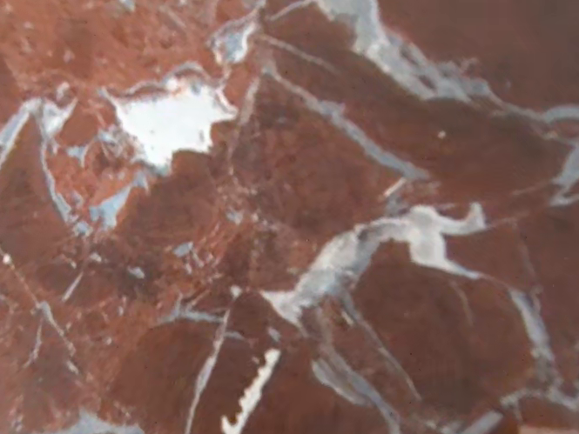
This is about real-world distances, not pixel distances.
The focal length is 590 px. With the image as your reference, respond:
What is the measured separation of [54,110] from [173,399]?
2.22 inches

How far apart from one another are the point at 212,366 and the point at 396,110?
0.057m

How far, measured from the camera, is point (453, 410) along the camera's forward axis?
0.117 m

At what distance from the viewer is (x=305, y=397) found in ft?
0.365

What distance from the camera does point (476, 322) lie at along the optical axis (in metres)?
0.120

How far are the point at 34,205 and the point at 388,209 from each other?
67mm

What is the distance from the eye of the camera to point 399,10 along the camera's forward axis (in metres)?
0.123

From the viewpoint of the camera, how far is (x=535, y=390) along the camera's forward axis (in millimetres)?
120

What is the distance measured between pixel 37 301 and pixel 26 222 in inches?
0.56

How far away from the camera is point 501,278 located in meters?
0.121

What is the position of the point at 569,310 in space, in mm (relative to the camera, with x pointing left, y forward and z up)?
(-50, 123, -18)

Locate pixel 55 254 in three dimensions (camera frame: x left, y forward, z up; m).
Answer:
(0.044, 0.105, -0.006)

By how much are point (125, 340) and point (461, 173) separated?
0.070m

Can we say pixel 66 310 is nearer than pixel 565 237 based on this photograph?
Yes

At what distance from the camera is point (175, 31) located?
11.4 cm

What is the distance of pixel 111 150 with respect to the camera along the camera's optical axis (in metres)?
0.109

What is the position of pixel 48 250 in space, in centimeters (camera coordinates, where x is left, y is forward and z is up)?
(4.6, 10.5, -0.6)

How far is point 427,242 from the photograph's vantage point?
11.9 centimetres
